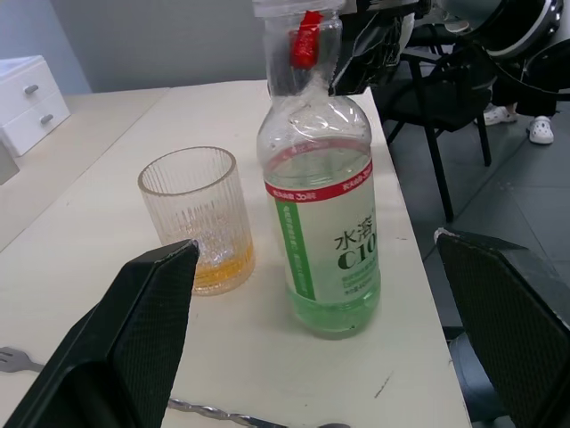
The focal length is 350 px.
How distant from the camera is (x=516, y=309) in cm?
6.6

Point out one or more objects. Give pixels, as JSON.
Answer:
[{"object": "glass", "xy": [195, 218]}]

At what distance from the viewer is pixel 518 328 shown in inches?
2.61

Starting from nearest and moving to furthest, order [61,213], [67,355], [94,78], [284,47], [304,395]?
[67,355], [284,47], [304,395], [61,213], [94,78]

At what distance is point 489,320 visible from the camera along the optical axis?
2.99 inches

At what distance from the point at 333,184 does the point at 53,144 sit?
1.741 feet

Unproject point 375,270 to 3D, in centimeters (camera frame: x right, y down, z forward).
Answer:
(5.7, 3.6, 22.3)

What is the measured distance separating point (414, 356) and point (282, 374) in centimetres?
8.3

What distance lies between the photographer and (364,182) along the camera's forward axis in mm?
188

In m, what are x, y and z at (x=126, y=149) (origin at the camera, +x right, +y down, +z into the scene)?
(-0.224, -0.090, 0.499)

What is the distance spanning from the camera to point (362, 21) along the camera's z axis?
192 millimetres

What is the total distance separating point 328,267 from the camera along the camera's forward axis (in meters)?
0.20

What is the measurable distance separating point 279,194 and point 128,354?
132 mm

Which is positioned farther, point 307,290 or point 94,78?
point 94,78

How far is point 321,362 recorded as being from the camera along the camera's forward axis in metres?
0.22

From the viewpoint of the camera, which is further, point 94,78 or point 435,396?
point 94,78

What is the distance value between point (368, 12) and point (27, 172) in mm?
486

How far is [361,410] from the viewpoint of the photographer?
19.7cm
